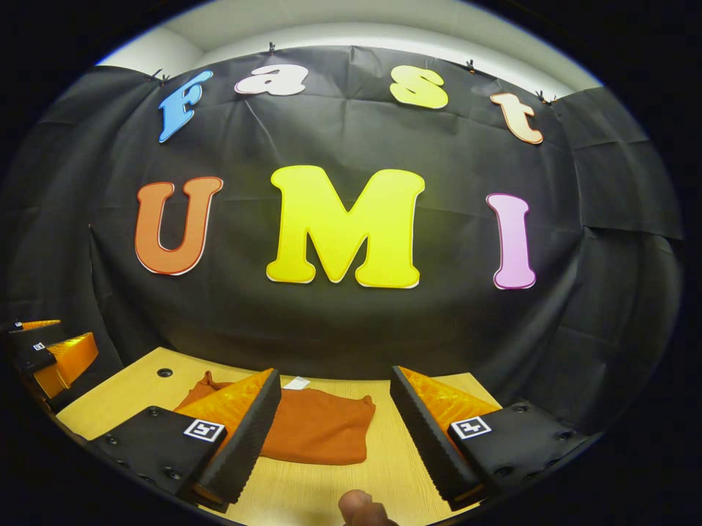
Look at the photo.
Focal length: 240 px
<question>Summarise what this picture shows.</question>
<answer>A fisheye view shows two black and orange gripper jaws over a wooden table with a folded rust-orange cloth, in front of a black backdrop with colourful letters spelling "Fast UMI".</answer>
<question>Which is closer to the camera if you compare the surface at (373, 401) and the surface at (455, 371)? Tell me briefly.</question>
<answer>It looks like the surface at (373, 401) is nearer.</answer>
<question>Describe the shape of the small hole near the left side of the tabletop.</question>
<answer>It is round.</answer>
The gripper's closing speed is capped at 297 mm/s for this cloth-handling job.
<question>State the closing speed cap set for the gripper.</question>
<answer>297 mm/s</answer>
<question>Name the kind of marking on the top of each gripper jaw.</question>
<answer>Square black-and-white marker tags</answer>
